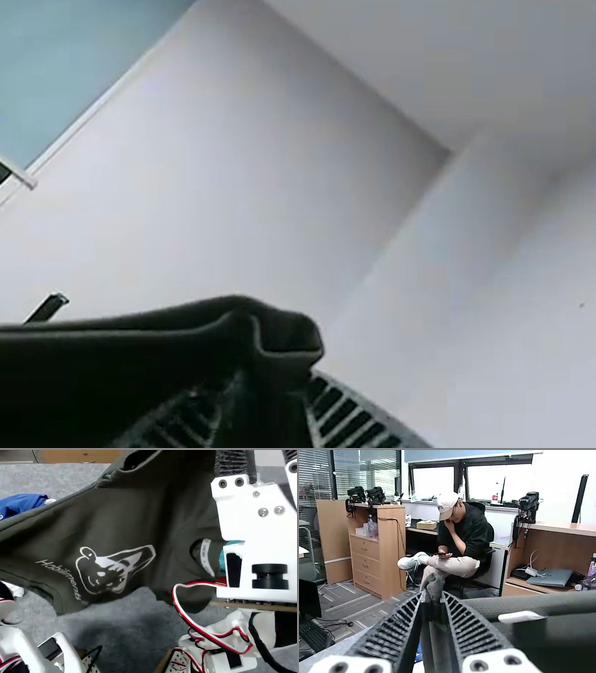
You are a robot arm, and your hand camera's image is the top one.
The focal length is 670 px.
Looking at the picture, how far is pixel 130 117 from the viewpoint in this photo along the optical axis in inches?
81.46

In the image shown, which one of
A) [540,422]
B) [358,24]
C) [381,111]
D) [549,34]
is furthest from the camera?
[381,111]

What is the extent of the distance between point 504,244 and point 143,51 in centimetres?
122.2

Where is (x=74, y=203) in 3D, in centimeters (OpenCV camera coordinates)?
(-65.0, -5.9, 198.3)

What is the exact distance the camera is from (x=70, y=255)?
6.376ft

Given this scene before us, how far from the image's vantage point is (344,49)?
194.1 cm

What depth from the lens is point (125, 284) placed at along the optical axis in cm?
193.6

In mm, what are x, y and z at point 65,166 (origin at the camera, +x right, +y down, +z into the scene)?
(-681, -168, 2006)

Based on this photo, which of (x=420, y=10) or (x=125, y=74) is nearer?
(x=420, y=10)

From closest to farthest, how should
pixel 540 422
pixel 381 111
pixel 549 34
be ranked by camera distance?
pixel 540 422, pixel 549 34, pixel 381 111

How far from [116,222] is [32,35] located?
622mm

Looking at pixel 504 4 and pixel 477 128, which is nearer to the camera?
pixel 504 4

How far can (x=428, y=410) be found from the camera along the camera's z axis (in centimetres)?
148.9

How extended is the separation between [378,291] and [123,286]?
2.412 feet

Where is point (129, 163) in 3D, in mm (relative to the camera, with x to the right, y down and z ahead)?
(-504, -180, 2032)

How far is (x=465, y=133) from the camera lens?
1.922 meters

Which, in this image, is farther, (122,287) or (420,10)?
(122,287)

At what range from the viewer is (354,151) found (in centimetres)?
211.6

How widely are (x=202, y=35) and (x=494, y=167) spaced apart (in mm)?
999

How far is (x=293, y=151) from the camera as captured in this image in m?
2.097

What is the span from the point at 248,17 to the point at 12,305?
1132 millimetres

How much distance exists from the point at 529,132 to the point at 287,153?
0.722 m

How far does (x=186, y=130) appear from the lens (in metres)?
2.079
